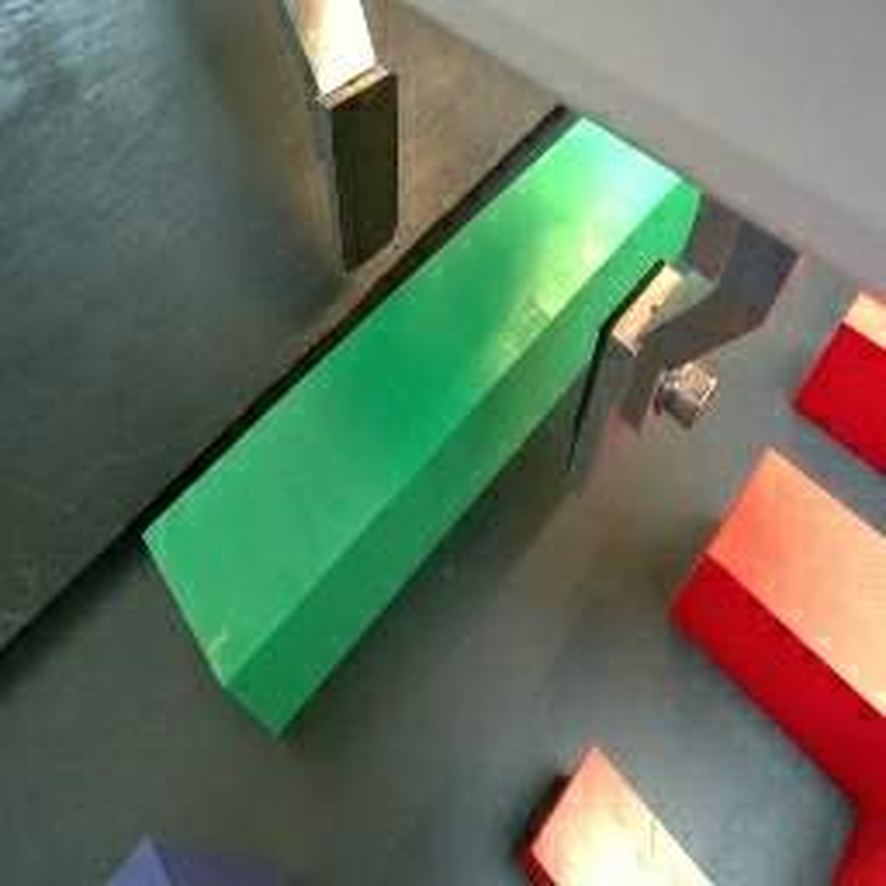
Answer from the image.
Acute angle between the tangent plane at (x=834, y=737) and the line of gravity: 0 degrees
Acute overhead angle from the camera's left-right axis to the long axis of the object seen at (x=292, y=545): 44 degrees
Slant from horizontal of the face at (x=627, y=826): 0 degrees
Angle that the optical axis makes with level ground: 56 degrees
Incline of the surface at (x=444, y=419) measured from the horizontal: 1 degree
